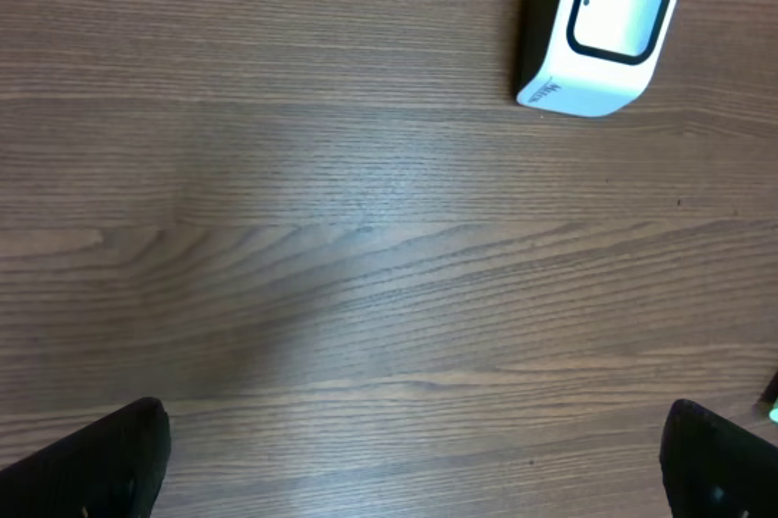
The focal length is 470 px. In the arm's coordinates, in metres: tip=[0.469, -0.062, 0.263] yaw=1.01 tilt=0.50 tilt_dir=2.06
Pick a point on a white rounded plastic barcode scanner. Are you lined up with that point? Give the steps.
White rounded plastic barcode scanner: pixel (594, 38)
Where the gripper would land: (315, 293)
Error right in the picture ≈ 0.186 m
Error up in the picture ≈ 0.183 m
Picture right, in the arm's axes = (cos(yaw), sin(yaw)) = (cos(1.01), sin(1.01)) = (0.532, 0.847)
Picture up, in the arm's axes = (-sin(yaw), cos(yaw)) = (-0.847, 0.532)
Move = error right × picture right + error up × picture up = 0.186 × (0.532, 0.847) + 0.183 × (-0.847, 0.532) = (-0.056, 0.255) m
Goal = tip + move = (0.469, -0.062) + (-0.056, 0.255) = (0.413, 0.193) m
Length of the move = √((-0.056)² + 0.255²) = 0.261 m
Lined up (within 0.02 m)? 0.261 ≥ 0.02, so no
